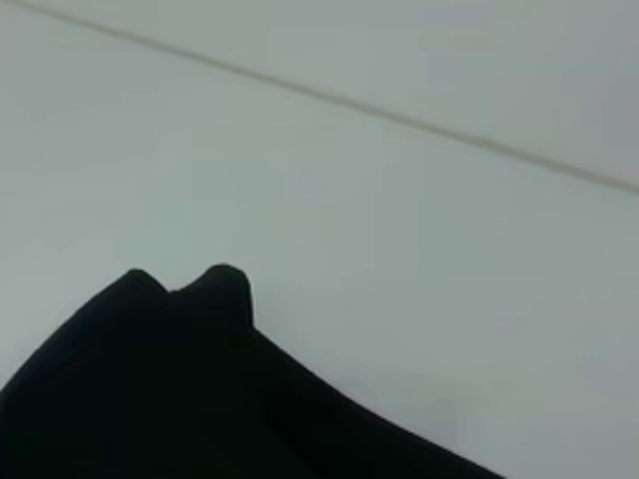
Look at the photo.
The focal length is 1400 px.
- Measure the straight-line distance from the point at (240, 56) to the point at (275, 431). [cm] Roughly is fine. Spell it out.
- Twenty-two centimetres.
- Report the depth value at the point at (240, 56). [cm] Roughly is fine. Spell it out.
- Fifty-three centimetres.
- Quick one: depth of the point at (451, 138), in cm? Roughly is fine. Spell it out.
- Forty-six centimetres.
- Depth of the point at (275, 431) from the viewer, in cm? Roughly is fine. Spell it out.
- Thirty-five centimetres.
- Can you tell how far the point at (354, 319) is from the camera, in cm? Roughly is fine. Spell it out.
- Thirty-nine centimetres.
